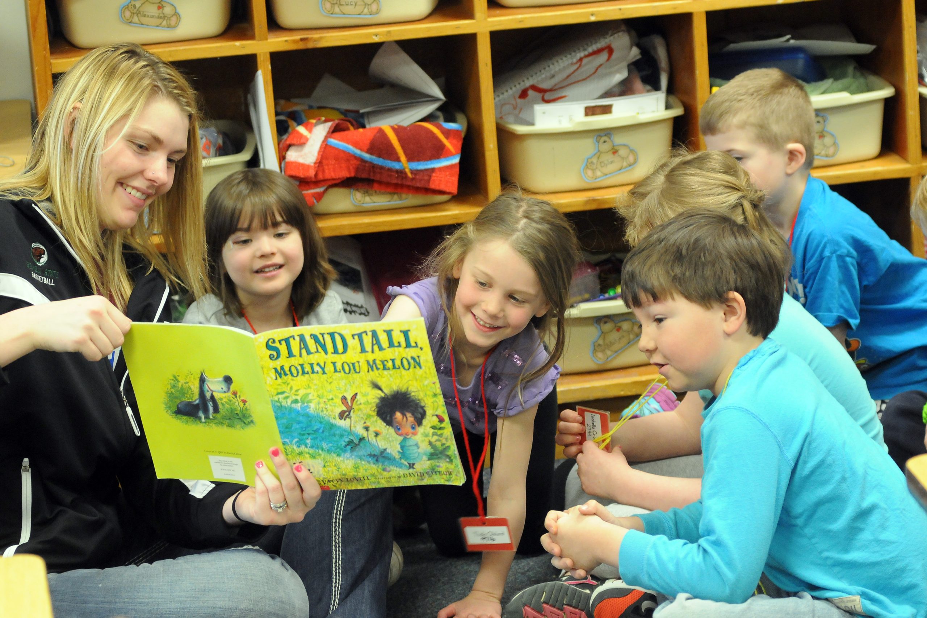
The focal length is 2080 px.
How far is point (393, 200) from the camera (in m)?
3.960
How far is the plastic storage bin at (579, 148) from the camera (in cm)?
400.9
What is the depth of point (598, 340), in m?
4.100
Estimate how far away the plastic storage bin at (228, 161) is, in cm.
387.9
